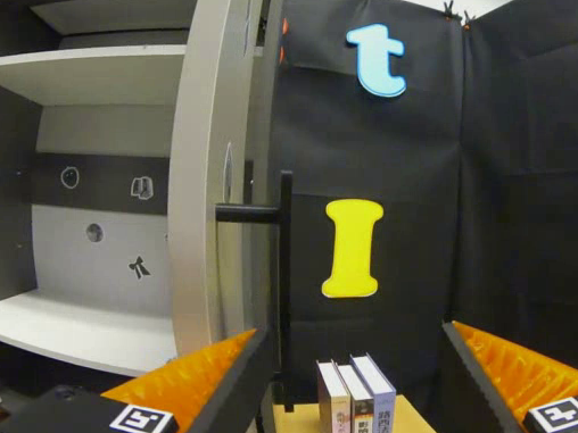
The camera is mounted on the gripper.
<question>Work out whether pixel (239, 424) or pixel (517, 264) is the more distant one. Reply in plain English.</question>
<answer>That's pixel (517, 264).</answer>
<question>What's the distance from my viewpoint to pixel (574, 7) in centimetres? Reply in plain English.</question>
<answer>It's 54.6 centimeters away.</answer>
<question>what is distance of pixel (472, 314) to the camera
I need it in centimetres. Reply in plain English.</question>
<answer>Maybe 94.4 centimeters.</answer>
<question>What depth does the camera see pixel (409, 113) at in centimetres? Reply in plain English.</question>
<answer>Somewhere near 95.1 centimeters.</answer>
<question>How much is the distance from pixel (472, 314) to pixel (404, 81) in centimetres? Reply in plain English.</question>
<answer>Straight line: 81.8 centimeters.</answer>
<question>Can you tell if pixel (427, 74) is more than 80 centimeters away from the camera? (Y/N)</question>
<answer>Y</answer>
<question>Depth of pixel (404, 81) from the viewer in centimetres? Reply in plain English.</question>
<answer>Approximately 94.2 centimeters.</answer>
